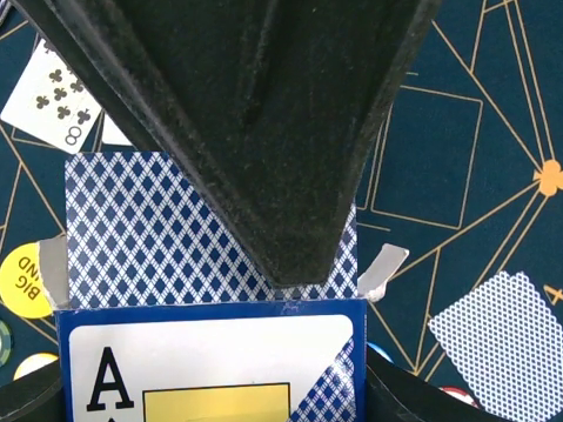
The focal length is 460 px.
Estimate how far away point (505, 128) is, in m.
0.305
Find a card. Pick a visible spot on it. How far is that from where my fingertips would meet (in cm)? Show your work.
Where the fingertips would meet: at (227, 336), depth ~ 14.9 cm
Card: at (49, 105), depth ~ 31.8 cm
Forward = object depth - fingertip depth = 31.8 - 14.9 = 16.9 cm
Right of the fingertips ~ -13.2 cm
Down from the fingertips ~ -13.9 cm
Distance = sqrt(forward**2 + right**2 + down**2) = sqrt(16.9**2 + (-13.2)**2 + (-13.9)**2) = 25.6 cm
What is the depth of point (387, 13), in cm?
6.6
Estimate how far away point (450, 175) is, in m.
0.305
